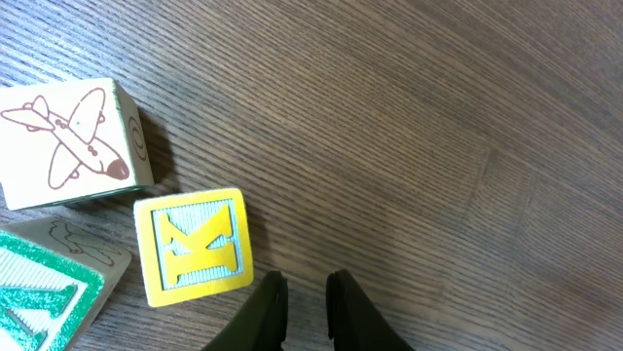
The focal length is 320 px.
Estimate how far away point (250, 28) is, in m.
0.13
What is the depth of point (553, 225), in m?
0.18
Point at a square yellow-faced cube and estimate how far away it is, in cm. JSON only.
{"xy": [191, 224], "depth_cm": 9.0}
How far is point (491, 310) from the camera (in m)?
0.16
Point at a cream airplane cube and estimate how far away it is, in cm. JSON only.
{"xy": [74, 159], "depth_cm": 8.1}
